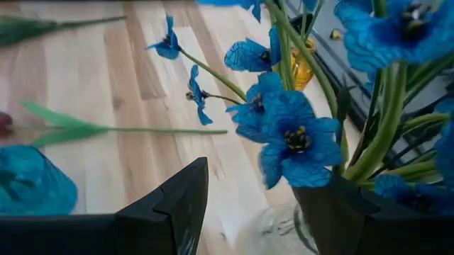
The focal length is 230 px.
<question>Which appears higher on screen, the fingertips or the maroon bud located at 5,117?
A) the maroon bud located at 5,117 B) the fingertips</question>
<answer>A)</answer>
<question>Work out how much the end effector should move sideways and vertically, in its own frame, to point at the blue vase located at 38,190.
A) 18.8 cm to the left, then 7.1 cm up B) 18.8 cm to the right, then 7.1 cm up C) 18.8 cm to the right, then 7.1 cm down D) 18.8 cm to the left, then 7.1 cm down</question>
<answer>D)</answer>
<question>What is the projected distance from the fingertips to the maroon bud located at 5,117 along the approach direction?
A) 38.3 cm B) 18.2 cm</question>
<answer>B)</answer>
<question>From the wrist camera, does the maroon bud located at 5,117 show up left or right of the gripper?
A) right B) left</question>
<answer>B)</answer>
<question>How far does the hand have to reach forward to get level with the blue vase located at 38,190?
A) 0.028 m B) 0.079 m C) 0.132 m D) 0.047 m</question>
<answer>B)</answer>
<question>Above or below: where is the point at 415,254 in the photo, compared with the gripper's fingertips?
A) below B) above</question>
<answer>A)</answer>
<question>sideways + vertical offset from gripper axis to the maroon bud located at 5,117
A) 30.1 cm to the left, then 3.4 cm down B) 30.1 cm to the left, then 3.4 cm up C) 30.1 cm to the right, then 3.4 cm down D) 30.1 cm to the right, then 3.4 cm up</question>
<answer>A)</answer>
